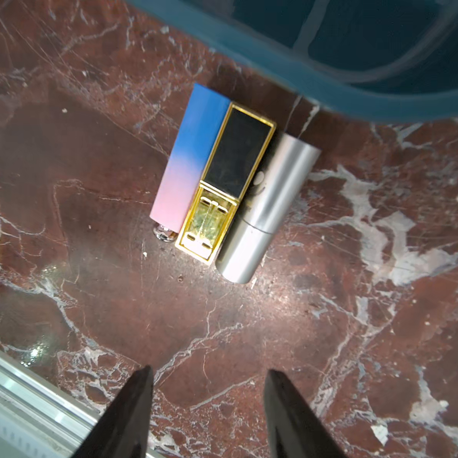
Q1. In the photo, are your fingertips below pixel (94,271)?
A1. Yes.

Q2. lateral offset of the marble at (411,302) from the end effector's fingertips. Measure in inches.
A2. Looks like 4.4 in right.

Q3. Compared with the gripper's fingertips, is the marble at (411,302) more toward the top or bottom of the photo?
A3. The marble at (411,302) is closer to the top edge than the gripper's fingertips.

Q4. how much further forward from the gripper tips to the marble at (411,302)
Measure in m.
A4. Estimated 0.050 m.

